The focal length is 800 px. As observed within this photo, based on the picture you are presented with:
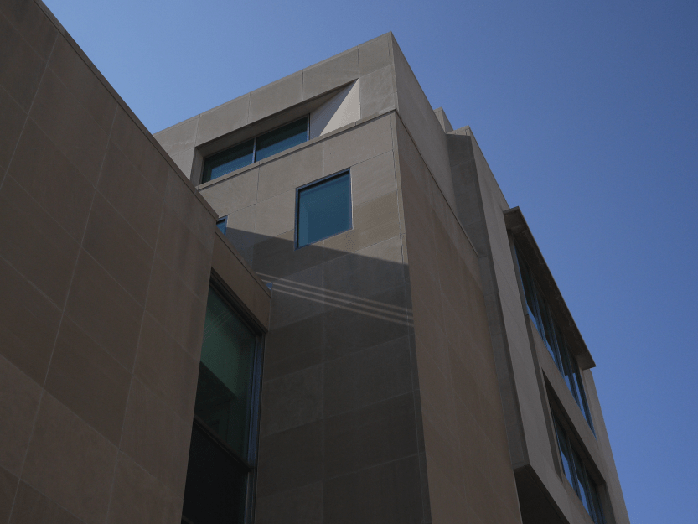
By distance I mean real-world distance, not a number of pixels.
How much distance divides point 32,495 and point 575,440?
2187cm

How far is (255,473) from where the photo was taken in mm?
14306

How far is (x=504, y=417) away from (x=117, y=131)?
1133 centimetres

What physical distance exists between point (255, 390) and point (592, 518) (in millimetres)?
15415

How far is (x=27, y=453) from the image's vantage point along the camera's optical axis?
8.69m

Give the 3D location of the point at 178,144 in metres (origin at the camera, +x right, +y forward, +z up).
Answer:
(-5.27, 24.79, 3.64)

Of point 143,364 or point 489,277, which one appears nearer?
point 143,364

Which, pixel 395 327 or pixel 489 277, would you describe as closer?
pixel 395 327

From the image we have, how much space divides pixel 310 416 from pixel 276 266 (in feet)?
13.4

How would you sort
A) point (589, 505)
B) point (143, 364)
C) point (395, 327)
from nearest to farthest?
point (143, 364), point (395, 327), point (589, 505)

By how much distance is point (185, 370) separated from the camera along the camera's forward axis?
12268 millimetres

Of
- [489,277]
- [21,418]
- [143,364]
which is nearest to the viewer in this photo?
[21,418]

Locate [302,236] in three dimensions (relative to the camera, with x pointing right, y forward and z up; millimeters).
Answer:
(-1049, 17871, 581)

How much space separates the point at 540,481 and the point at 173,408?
34.4ft

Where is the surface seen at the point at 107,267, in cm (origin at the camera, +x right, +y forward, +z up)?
(-335, 1111, -7)

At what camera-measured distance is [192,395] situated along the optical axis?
40.0 feet

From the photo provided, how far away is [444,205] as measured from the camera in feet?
66.0

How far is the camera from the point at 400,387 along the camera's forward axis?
46.6 ft

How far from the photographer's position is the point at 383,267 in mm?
16025

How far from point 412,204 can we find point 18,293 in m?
9.85

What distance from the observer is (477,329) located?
1955 cm

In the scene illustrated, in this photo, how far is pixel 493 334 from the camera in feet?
67.7

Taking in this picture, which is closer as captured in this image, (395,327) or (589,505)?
(395,327)
